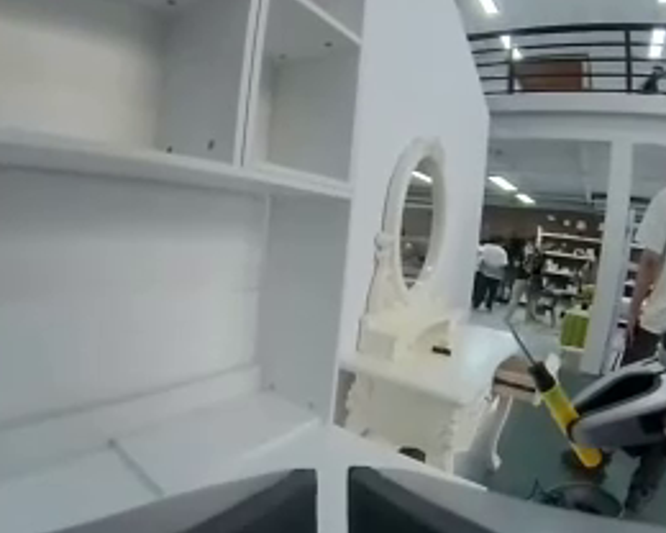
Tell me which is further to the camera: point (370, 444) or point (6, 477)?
point (370, 444)

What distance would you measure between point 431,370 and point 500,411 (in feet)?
3.11

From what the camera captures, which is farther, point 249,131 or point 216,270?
point 216,270

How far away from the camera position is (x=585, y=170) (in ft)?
15.18

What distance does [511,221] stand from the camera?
5935 millimetres

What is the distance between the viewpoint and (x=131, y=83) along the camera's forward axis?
616mm

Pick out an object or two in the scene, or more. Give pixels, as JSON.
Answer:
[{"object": "screwdriver", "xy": [557, 411]}]

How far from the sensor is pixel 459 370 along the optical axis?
1.28 m

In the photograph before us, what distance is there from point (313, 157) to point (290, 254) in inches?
8.91

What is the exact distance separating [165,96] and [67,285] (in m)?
0.38

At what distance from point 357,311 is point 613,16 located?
4.92 m

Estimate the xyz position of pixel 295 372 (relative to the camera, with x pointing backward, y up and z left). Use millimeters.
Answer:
(-891, -253, 89)

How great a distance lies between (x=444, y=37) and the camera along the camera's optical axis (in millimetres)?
1682

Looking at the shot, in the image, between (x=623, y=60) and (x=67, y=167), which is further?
(x=623, y=60)

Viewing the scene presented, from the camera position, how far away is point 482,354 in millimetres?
1472

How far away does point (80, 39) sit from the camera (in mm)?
528

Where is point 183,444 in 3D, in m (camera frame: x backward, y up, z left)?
(-0.663, -0.338, 0.287)

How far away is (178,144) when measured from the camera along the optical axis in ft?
2.03
